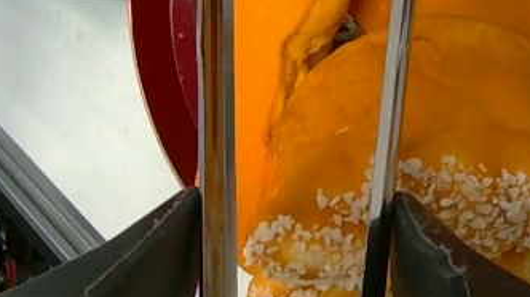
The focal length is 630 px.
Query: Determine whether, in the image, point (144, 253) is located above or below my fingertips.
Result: Below.
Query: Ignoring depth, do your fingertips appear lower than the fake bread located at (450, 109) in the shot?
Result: Yes.
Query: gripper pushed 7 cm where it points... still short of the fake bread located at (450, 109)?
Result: No.
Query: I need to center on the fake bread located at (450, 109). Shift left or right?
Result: Right!
